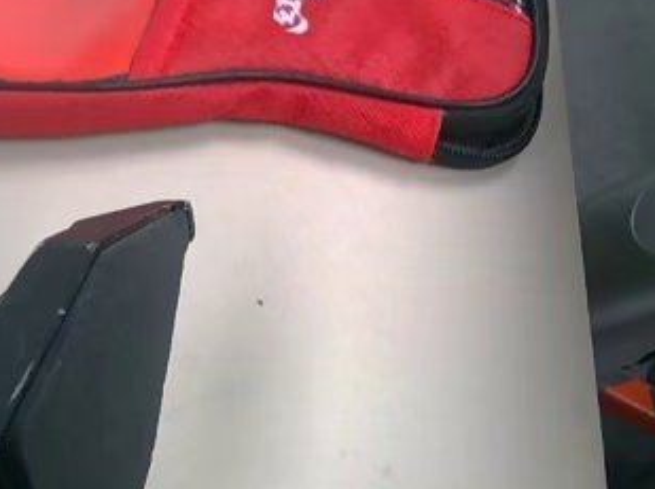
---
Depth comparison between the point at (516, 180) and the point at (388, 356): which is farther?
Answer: The point at (516, 180).
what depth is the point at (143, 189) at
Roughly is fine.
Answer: 0.23 meters.
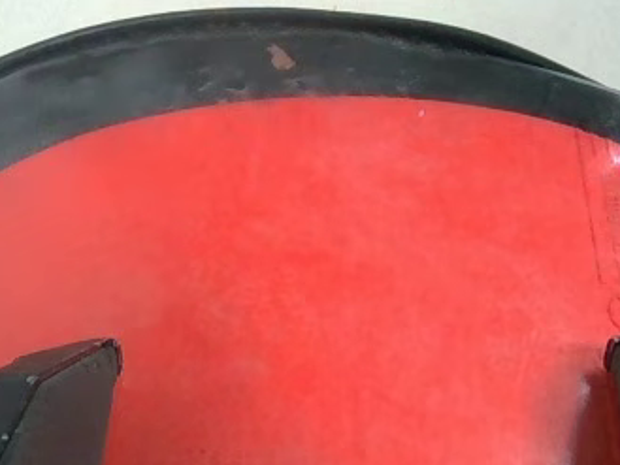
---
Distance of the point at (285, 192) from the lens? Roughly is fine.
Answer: 0.13 meters.
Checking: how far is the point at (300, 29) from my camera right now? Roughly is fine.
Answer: 0.15 meters.
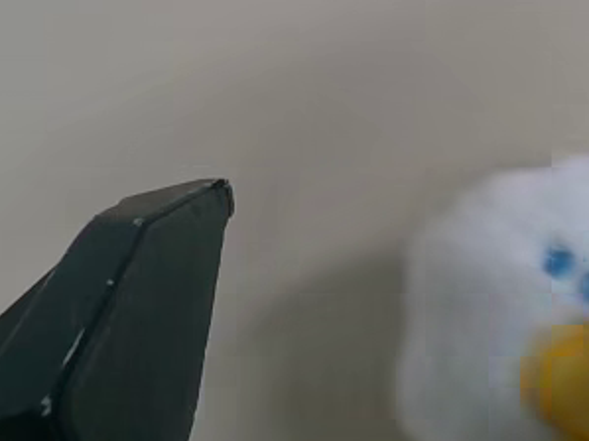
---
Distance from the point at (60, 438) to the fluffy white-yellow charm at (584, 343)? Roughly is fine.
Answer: 0.08 meters.
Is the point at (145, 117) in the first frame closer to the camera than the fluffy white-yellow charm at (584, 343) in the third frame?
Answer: No.
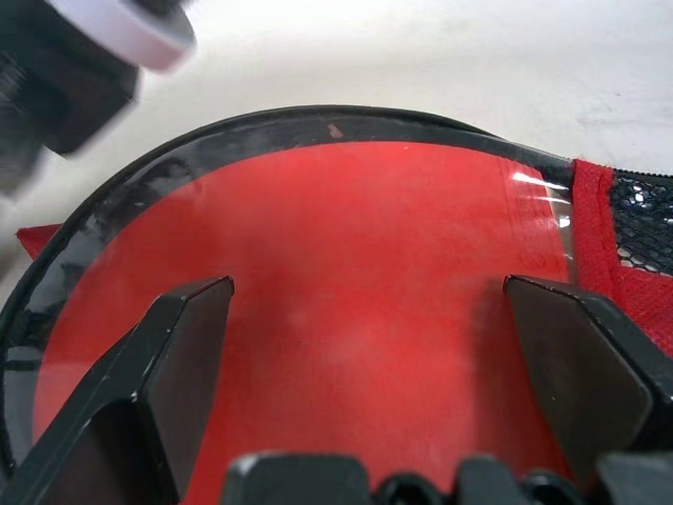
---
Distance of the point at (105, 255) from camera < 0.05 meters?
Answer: No.
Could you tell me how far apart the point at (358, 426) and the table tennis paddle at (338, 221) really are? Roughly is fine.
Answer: 0.06 meters.
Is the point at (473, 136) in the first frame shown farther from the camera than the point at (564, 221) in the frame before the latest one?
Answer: Yes.
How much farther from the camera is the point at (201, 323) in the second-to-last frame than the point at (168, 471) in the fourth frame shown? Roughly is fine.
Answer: 0.03 meters.
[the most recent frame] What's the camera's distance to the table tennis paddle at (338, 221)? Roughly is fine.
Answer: 0.13 meters.
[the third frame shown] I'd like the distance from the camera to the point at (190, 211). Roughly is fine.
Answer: 0.09 meters.
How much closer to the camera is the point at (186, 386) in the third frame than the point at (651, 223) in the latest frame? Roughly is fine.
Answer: 0.02 meters.
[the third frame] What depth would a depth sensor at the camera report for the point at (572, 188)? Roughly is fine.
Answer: 0.12 meters.
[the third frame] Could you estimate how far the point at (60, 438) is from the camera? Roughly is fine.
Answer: 0.06 meters.
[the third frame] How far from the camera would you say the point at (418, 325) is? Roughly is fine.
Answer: 0.14 meters.
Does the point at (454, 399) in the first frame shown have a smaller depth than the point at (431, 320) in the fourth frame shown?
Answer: No.
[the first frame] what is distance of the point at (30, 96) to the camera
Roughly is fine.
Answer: 0.22 meters.
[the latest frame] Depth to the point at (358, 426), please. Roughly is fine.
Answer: 0.10 meters.
